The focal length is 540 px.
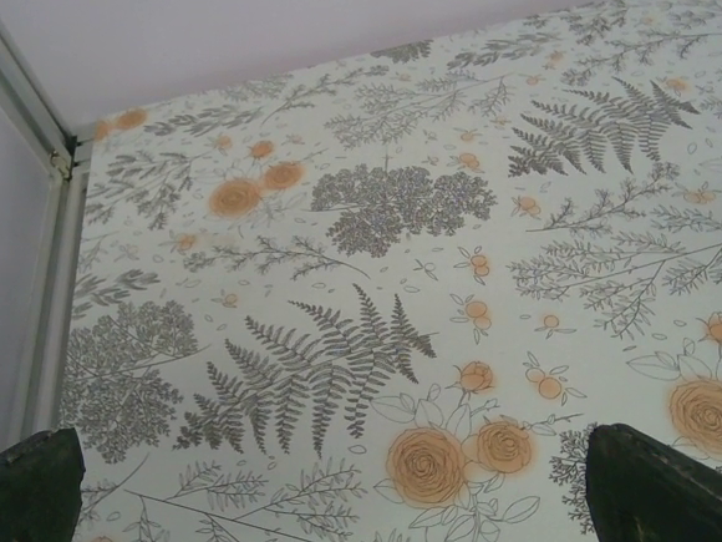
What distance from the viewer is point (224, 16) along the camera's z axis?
1.506 ft

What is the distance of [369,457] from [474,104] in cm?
29.8

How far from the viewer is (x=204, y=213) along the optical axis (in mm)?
398

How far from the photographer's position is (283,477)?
279 mm

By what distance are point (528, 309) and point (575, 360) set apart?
0.039 m

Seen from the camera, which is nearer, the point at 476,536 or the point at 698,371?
the point at 476,536

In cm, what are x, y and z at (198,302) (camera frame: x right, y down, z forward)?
(-10.8, 2.1, 35.1)

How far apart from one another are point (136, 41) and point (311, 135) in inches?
7.12

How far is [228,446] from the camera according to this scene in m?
0.292

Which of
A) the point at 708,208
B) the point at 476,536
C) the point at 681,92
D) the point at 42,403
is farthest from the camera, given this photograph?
the point at 681,92

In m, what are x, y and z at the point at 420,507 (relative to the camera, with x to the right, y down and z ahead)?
(0.028, 0.115, 0.267)

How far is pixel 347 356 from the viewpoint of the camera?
31.8cm

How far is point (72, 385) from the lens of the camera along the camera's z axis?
1.053 feet

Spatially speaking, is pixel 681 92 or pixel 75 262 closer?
pixel 75 262

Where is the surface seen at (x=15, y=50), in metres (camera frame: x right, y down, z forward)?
(-0.294, -0.188, 0.432)

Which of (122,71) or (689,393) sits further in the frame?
(122,71)

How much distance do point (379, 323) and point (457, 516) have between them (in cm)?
11.5

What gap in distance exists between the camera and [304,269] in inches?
14.12

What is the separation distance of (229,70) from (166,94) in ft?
0.214

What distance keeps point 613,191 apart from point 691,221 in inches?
1.96

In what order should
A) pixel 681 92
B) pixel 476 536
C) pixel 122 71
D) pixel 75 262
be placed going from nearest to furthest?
pixel 476 536 → pixel 75 262 → pixel 681 92 → pixel 122 71

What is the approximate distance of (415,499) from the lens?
26.9 centimetres

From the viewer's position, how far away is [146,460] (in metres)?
0.290
